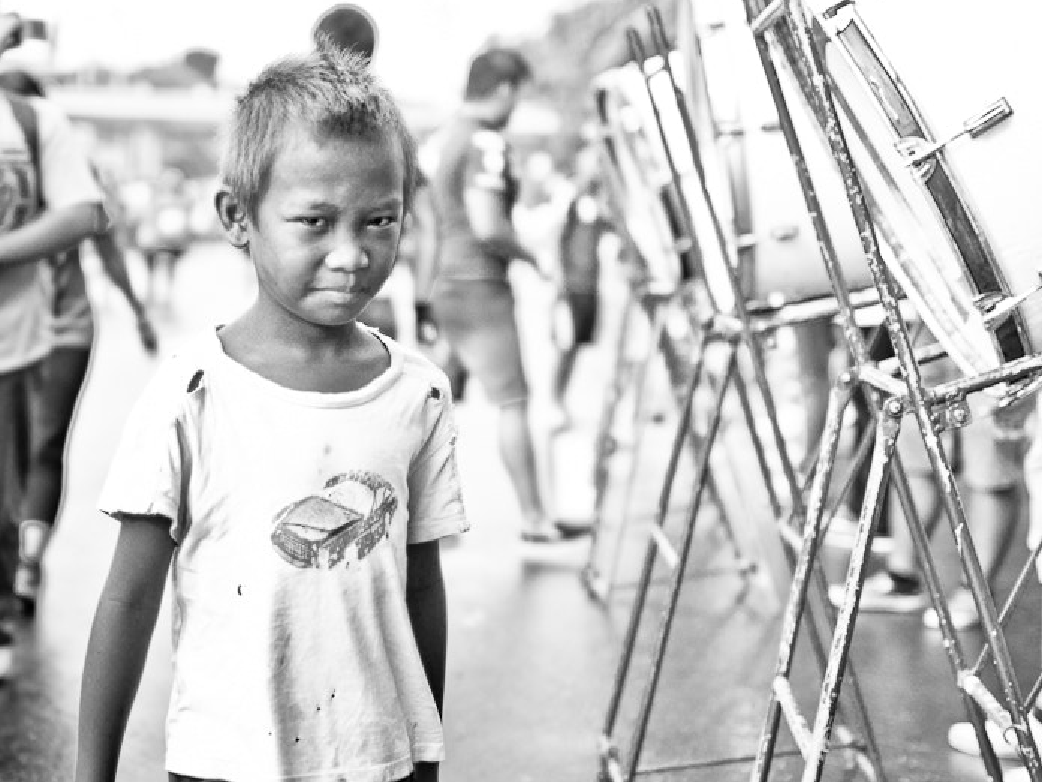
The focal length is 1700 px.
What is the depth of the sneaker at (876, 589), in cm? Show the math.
Opposite edges: (827, 593), (925, 598)
Real span across the view ≈ 35.2 cm
Span in pixels = √((925 − 827)² + (598 − 593)²) = 98 px
Distance from the camera = focal length × real span / span in pixels = 1700 × 35.2 / 98 = 610.6 cm
